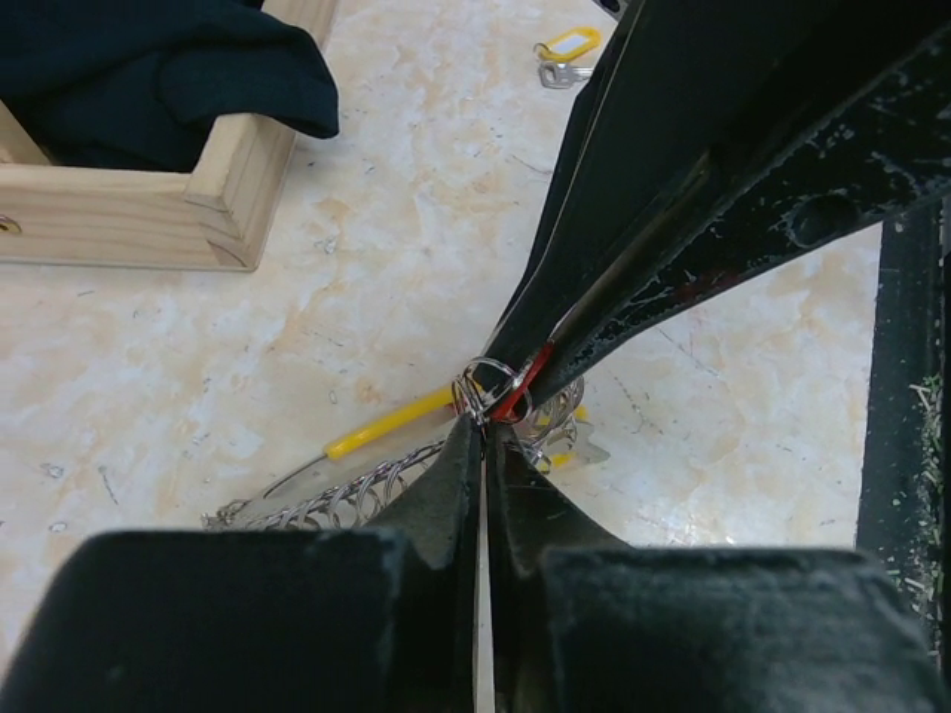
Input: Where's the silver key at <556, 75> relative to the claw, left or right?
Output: right
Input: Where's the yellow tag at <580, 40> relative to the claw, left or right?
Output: right
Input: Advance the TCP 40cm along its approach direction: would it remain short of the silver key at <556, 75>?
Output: No
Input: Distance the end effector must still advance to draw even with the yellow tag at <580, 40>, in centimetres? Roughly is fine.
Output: 33
